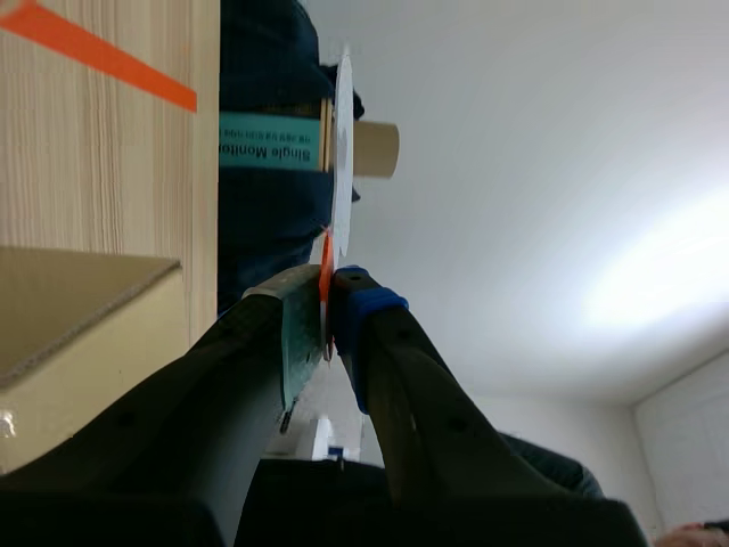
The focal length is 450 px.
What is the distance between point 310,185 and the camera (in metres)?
0.575

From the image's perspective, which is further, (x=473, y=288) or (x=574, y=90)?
(x=473, y=288)

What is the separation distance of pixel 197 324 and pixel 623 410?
2563 mm

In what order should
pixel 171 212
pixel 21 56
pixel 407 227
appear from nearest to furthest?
1. pixel 21 56
2. pixel 171 212
3. pixel 407 227

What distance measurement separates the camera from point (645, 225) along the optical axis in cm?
127.3

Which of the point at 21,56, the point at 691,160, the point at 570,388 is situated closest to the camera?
the point at 21,56

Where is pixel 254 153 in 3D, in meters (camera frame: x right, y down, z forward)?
(-0.150, -0.151, 0.570)

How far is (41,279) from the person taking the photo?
0.155 metres

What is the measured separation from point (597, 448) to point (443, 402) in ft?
8.852

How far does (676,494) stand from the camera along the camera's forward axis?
2.051 metres

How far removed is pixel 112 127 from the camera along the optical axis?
0.975 feet

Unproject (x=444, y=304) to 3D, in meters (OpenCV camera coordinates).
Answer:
(0.287, 0.133, 1.755)

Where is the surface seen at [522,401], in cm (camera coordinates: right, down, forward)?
(83.2, 72.3, 245.4)

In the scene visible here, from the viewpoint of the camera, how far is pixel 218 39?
46.8 cm

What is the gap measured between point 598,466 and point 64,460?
2720mm

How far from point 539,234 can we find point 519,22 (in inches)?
25.51

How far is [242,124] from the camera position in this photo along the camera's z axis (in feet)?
1.833

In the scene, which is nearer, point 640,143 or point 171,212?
point 171,212

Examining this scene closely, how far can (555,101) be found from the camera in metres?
1.006

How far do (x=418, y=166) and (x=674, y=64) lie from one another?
0.599 m

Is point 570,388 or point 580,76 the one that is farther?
point 570,388

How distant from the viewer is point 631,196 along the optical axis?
119.7 centimetres

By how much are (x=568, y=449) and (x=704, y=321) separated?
3.404ft
